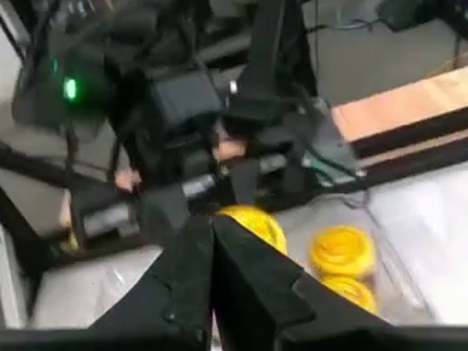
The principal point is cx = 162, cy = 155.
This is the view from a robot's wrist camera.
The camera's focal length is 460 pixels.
Provide the 3D position vector of the yellow lid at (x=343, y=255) in the camera's frame, axes x right, y down, z forward, in centimeters. Answer: (14.1, 8.1, 37.2)
What are the coordinates, in centimeters, of the yellow-lidded jar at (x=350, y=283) in a camera-centered frame with axes x right, y down, z forward? Answer: (14.0, 10.0, 35.6)
